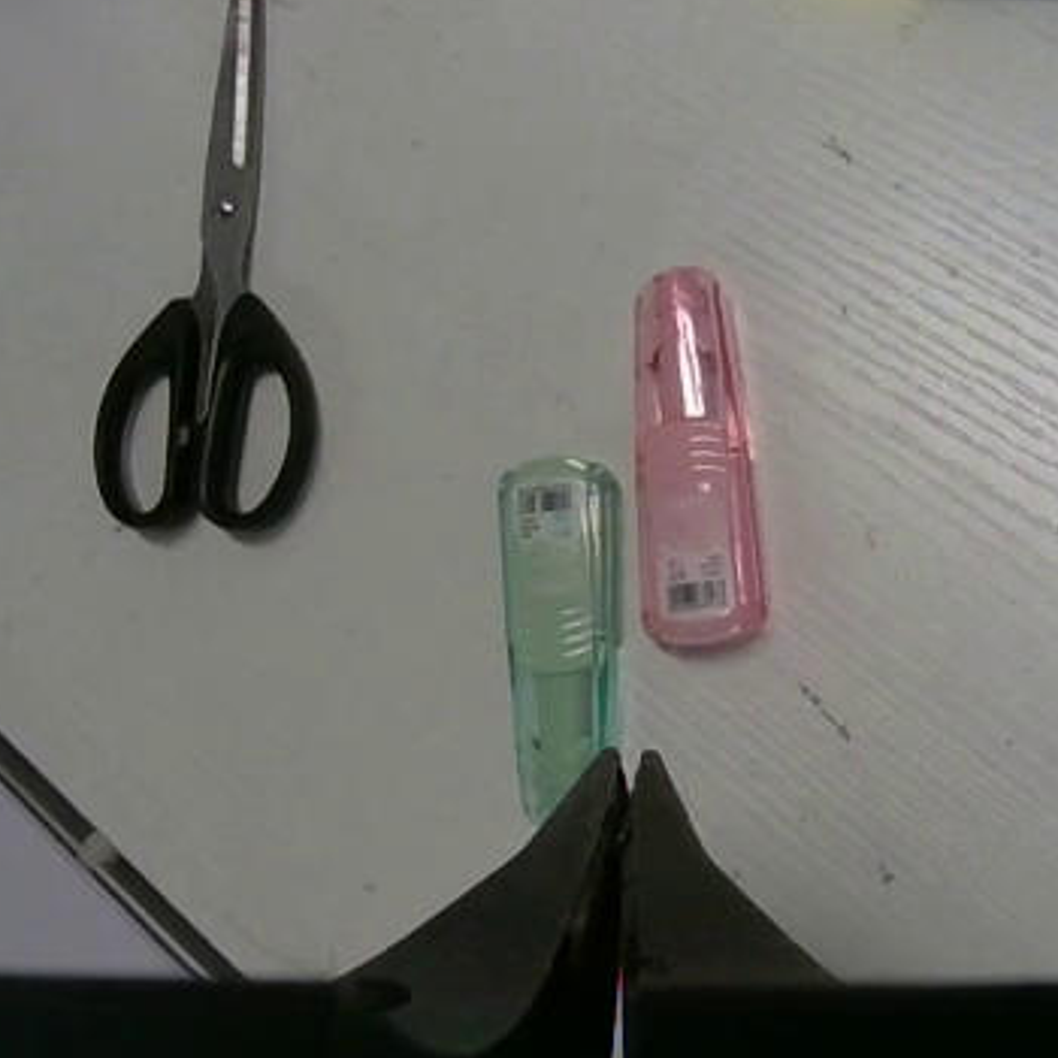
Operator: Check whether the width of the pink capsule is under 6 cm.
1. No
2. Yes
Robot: 2
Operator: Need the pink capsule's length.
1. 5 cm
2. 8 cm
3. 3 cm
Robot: 2
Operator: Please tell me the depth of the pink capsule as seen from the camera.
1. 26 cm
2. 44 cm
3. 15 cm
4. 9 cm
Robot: 1
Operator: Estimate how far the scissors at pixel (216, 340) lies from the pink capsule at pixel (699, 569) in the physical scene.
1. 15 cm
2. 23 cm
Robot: 1
